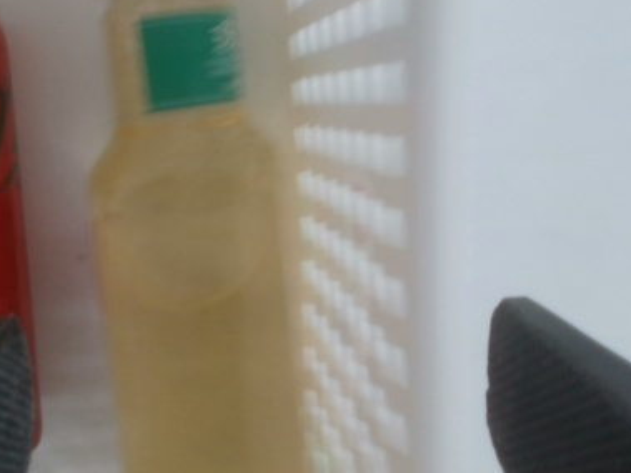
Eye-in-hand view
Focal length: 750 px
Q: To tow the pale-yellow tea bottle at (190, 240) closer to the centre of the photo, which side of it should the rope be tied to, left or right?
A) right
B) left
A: A
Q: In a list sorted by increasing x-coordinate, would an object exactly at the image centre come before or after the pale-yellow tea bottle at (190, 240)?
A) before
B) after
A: B
